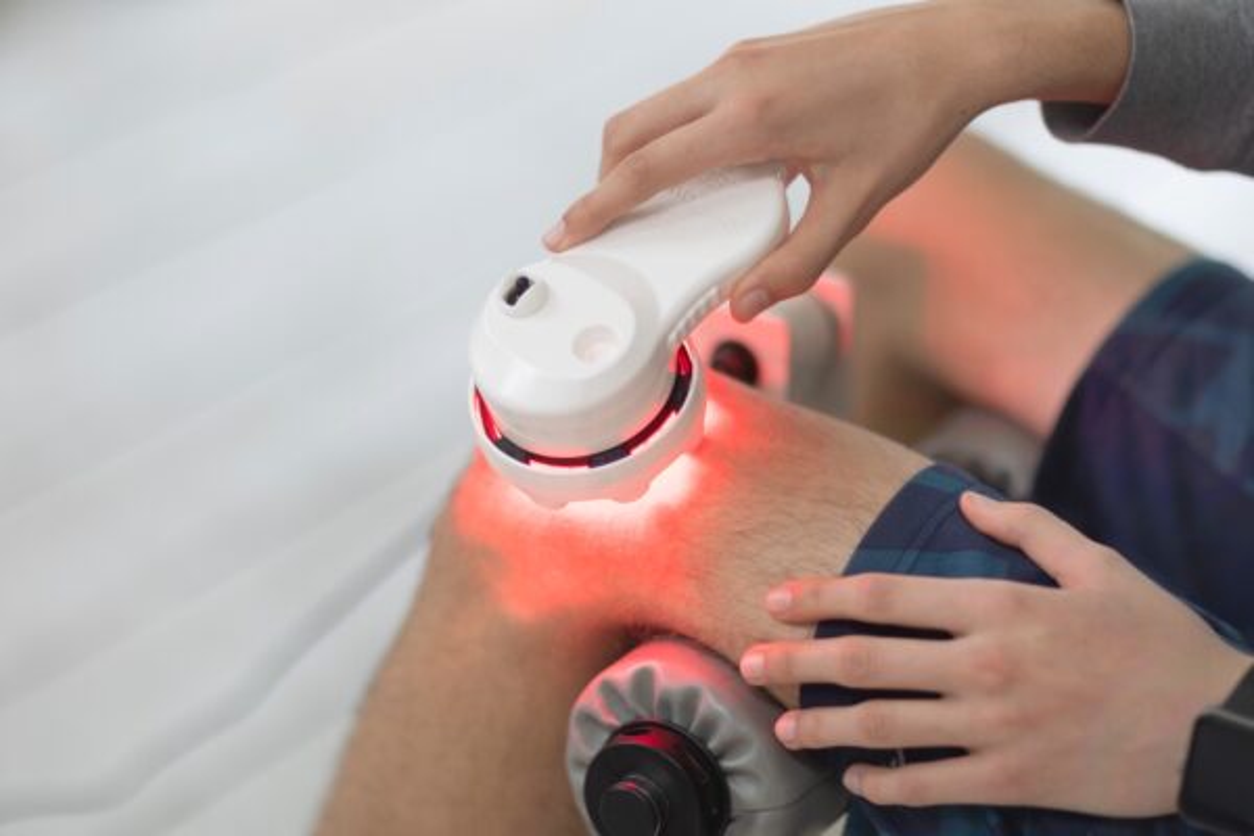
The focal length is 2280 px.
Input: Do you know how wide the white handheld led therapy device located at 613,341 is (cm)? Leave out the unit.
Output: 8
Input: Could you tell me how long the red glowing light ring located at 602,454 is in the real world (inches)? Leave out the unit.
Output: 3
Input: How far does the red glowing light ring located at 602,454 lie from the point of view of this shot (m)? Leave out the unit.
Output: 0.83
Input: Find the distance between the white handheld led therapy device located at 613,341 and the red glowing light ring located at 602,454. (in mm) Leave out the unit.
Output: 43
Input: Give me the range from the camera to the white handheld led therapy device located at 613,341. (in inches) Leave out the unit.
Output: 32
